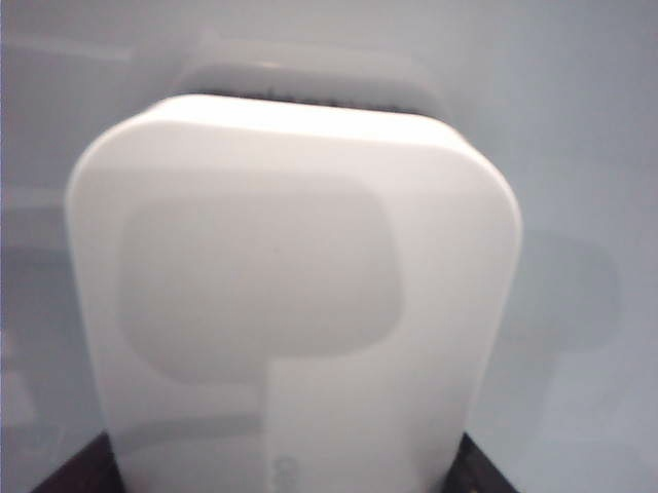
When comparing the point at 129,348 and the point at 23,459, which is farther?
the point at 23,459

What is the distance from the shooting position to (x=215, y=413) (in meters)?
0.081

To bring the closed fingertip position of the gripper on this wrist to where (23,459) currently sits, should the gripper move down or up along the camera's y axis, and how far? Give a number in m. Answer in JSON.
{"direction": "down", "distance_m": 0.036}

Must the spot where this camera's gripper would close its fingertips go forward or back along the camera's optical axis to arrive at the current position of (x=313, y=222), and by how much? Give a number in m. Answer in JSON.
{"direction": "back", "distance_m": 0.028}

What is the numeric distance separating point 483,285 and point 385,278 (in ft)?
0.051

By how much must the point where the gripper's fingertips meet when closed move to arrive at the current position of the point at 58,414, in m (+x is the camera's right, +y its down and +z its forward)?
(-0.077, 0.016, 0.051)

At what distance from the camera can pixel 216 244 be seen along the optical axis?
68 mm

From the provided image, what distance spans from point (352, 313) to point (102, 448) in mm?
55

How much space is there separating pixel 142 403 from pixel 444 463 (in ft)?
0.181

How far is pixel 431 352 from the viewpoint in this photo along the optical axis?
0.078 metres

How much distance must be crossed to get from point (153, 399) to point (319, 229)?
41 mm

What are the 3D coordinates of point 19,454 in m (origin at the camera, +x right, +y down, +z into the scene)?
(-0.106, 0.070, 0.156)

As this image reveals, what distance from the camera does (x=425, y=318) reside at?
0.246ft

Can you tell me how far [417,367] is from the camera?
79 millimetres

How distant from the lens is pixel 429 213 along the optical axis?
0.068 metres

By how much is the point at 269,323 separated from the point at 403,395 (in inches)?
1.06

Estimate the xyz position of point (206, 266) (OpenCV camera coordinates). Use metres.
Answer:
(-0.019, 0.003, 0.070)

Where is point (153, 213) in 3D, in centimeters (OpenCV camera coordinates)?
(-2.6, -0.5, 6.6)

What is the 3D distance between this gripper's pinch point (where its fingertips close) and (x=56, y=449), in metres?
0.107

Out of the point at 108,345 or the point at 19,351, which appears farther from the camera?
the point at 19,351

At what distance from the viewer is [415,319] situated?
0.075 metres

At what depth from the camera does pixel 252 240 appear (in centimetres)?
6.9

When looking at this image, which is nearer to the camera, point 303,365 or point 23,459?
point 303,365

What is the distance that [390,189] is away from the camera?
6.7 centimetres

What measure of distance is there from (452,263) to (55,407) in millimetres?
136
